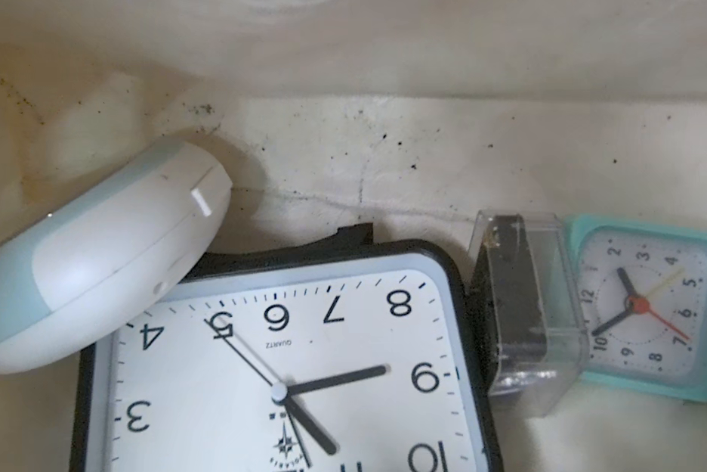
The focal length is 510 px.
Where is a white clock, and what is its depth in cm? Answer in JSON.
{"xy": [285, 412], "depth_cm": 18.7}
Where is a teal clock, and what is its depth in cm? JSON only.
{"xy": [652, 273], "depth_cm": 20.5}
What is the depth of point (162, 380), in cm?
19.3
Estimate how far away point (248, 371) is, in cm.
19.3
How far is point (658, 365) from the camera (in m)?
0.205
